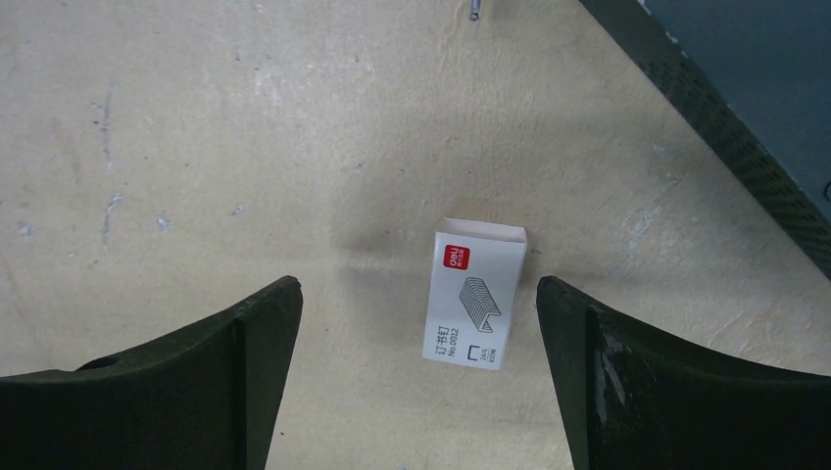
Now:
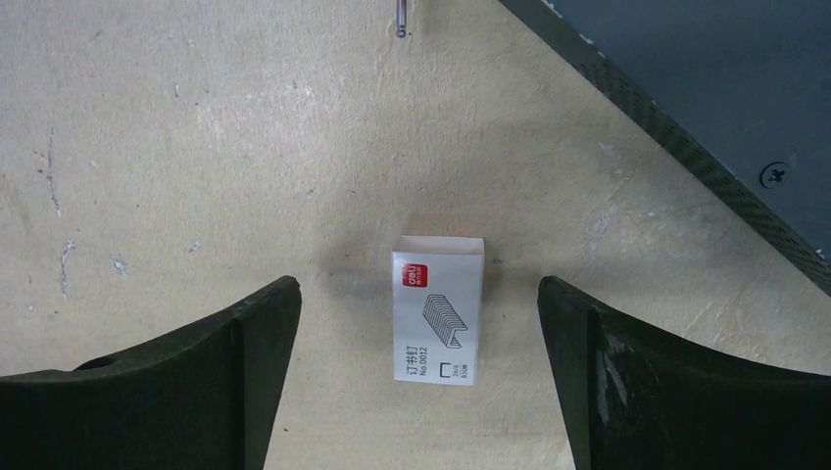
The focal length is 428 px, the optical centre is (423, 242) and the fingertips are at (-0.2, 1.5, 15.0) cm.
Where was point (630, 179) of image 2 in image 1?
[678, 183]
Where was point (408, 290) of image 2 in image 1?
[448, 271]
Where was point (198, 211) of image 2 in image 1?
[245, 175]
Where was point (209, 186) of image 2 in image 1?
[259, 152]
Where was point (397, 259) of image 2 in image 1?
[440, 240]
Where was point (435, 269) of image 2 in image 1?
[477, 253]
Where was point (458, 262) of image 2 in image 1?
[500, 248]
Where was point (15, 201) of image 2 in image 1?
[68, 149]
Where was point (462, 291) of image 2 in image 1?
[500, 277]
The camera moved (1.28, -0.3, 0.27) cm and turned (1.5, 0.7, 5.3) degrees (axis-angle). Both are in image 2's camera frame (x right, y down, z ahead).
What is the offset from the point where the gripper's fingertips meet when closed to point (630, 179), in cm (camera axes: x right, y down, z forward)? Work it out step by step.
In image 1: (678, 183)
Lens distortion: small
Corrected for the turn = (678, 183) rotated by (-1.5, -0.7, -5.3) degrees = (664, 172)
Shift in x = 664 - 630 = 34 px
Pixels from centre = 664 - 423 = 241 px
Depth = (focal length · move right - pixels from centre · move ahead) / shift = (428 · 1.28 - 241 · 0.27) / 34 = (547.84 - 65.07) / 34 = 482.77 / 34 = 14.2 cm
Right of the camera = (x - centre x) · depth / focal length = (630 - 423) · 14.2 / 428 = 6.9 cm
Down from the camera = (y - centre y) · depth / focal length = (179 - 242) · 14.2 / 428 = -2.1 cm
From the fingertips = (right, down, depth) - fingertips = (6.9, -2.1, 14.2) - (-0.2, 1.5, 15.0) = (7.1, -3.6, -0.8) cm
Between the fingers? no
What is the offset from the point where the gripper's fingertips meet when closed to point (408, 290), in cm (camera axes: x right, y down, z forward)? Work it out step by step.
In image 1: (448, 271)
Lens distortion: small
Corrected for the turn = (448, 271) rotated by (-1.5, -0.7, -5.3) degrees = (446, 280)
Shift in x = 446 - 408 = 38 px
Pixels from centre = 446 - 423 = 23 px
Depth = (focal length · move right - pixels from centre · move ahead) / shift = (428 · 1.28 - 23 · 0.27) / 38 = (547.84 - 6.21) / 38 = 541.63 / 38 = 14.3 cm
Right of the camera = (x - centre x) · depth / focal length = (408 - 423) · 14.3 / 428 = -0.5 cm
Down from the camera = (y - centre y) · depth / focal length = (290 - 242) · 14.3 / 428 = 1.6 cm
From the fingertips = (right, down, depth) - fingertips = (-0.5, 1.6, 14.3) - (-0.2, 1.5, 15.0) = (-0.3, 0.1, -0.7) cm
Between the fingers? yes
